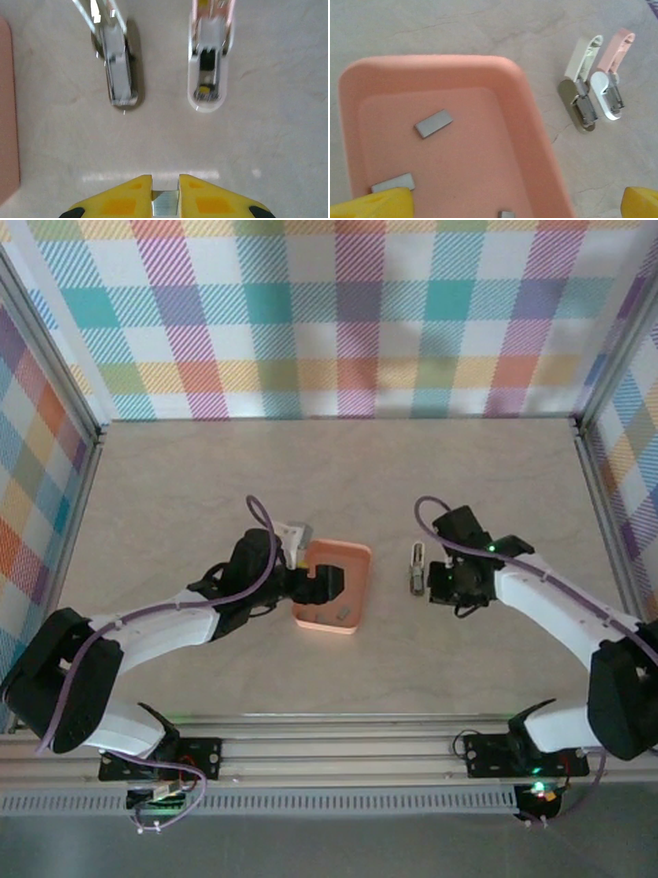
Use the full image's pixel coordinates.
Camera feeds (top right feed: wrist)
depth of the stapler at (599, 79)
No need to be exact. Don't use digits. thirty centimetres
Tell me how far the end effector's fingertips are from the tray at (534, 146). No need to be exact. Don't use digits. ten centimetres
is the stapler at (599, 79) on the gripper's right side yes
